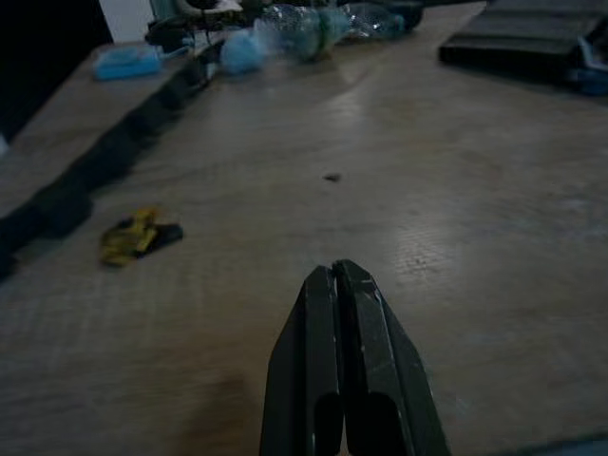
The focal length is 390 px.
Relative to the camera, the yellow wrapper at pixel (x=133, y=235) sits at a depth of 22.8 cm.
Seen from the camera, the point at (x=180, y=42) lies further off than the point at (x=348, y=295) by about 43.2 cm.
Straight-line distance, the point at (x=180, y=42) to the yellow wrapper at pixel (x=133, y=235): 39.0 cm.
